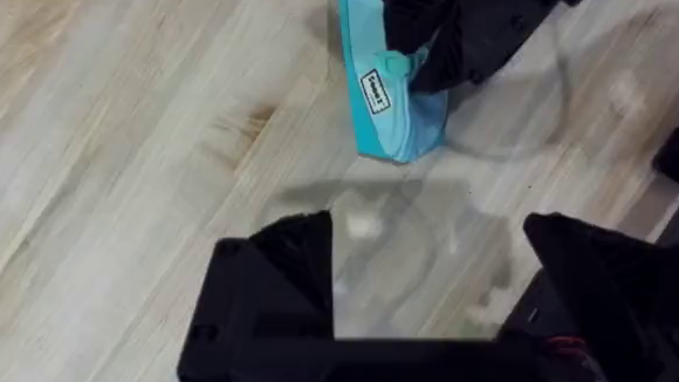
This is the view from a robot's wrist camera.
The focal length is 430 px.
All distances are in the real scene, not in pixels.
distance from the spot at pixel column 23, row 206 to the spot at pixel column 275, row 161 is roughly 25.6 centimetres
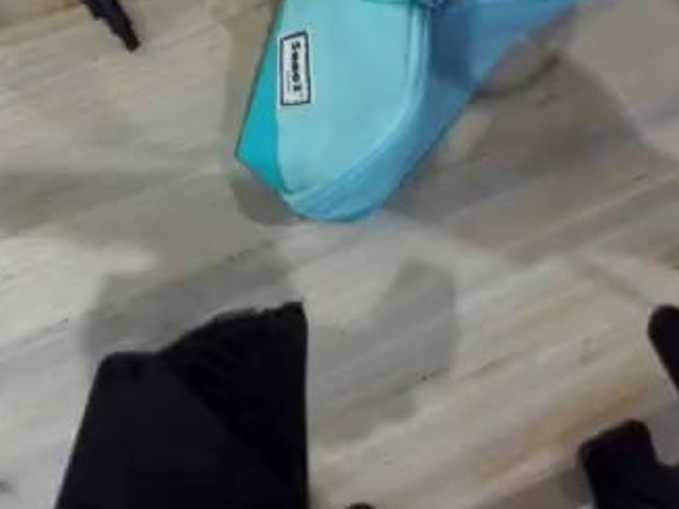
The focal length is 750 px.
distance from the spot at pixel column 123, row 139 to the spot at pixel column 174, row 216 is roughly 4.4 centimetres
